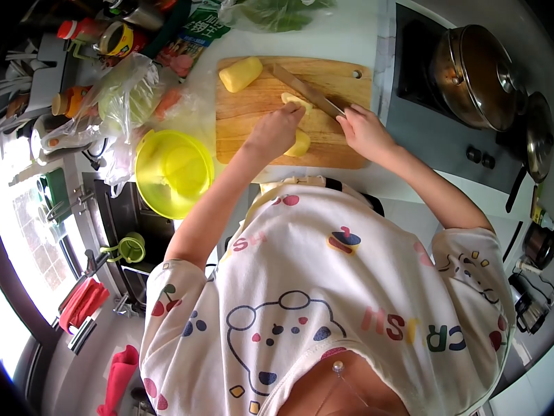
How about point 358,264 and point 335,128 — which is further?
point 335,128

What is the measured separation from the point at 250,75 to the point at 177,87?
181 mm

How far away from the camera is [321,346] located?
5.41 inches

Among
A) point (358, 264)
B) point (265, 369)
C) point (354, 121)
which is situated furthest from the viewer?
point (354, 121)

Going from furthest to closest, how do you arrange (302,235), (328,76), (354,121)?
(328,76) > (354,121) > (302,235)

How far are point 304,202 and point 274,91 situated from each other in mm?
264

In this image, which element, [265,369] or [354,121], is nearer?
[265,369]

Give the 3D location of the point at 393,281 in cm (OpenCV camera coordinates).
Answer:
(11.8, 7.6, 18.5)

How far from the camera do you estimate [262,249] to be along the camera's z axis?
255 millimetres

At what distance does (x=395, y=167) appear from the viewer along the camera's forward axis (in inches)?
12.11

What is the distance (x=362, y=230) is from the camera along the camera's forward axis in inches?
9.70

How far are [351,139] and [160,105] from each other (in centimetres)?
42.2

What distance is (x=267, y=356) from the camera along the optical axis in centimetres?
16.0

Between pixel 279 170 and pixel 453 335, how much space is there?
46.6cm

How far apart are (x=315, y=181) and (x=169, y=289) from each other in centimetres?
31.7

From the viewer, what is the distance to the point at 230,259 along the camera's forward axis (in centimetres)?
25.6

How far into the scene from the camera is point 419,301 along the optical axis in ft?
0.54

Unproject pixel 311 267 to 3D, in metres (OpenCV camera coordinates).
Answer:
(0.040, 0.069, 0.239)

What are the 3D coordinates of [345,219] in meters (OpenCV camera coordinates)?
(0.091, 0.015, 0.272)

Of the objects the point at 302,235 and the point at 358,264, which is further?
the point at 302,235

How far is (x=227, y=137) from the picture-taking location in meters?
0.46

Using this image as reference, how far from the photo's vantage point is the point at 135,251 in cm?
77.4

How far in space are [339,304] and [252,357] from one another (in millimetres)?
101
